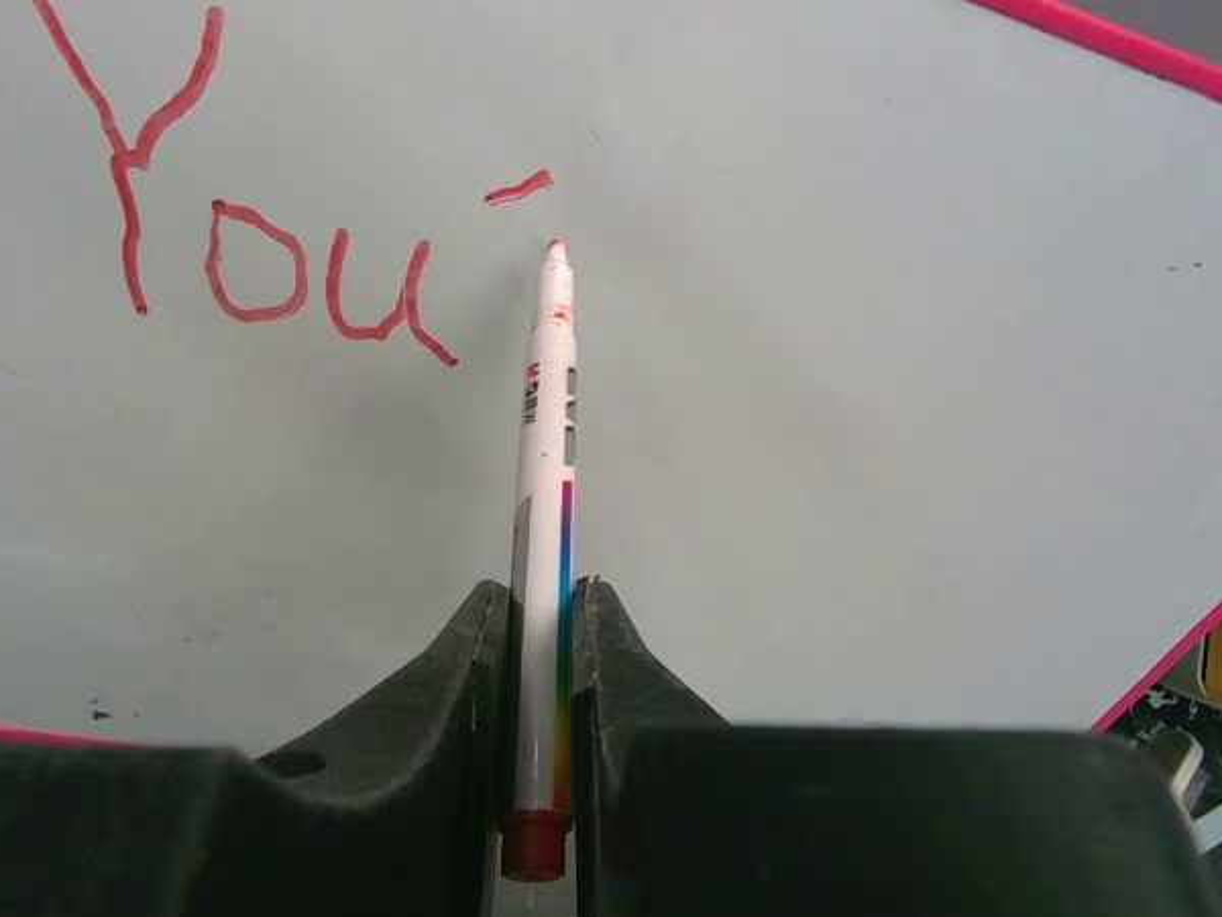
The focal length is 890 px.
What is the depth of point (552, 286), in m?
0.178
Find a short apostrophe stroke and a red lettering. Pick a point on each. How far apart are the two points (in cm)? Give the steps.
Short apostrophe stroke: pixel (520, 188), depth ≈ 19.4 cm
Red lettering: pixel (265, 235), depth ≈ 19.7 cm
Gap across the image ≈ 5.8 cm
Depth gap = 19.7 - 19.4 = 0.3 cm
Straight-line distance = √(gap across the image² + depth gap²) = √(5.8² + 0.3²) = 5.8 cm
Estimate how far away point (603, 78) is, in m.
0.181
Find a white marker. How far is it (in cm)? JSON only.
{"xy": [546, 510], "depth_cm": 14.7}
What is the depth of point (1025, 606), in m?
0.294
